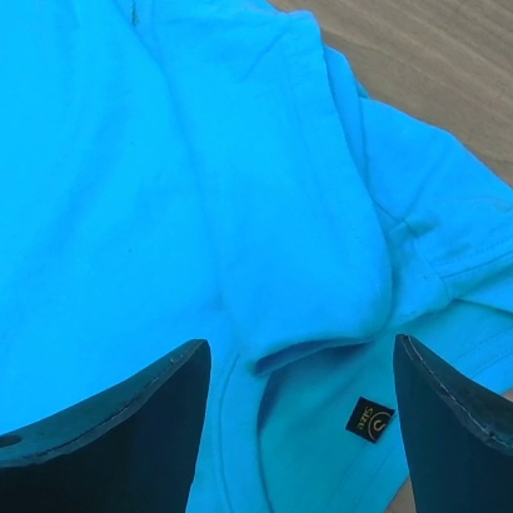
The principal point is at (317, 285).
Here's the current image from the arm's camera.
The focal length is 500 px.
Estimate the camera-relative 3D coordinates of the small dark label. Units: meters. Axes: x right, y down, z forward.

(0.023, 0.060, 0.222)

